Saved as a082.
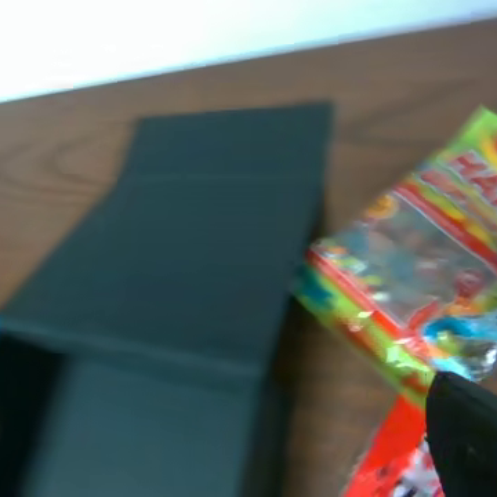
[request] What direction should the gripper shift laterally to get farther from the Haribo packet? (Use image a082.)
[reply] left
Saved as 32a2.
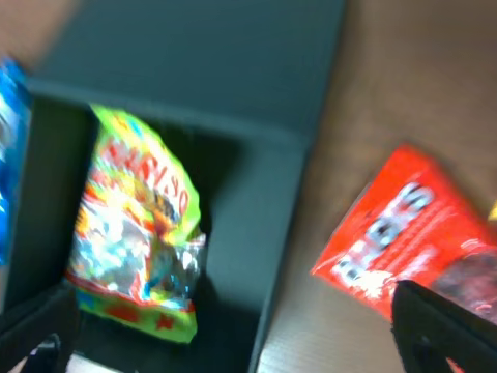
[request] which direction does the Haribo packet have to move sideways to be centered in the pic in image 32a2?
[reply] right
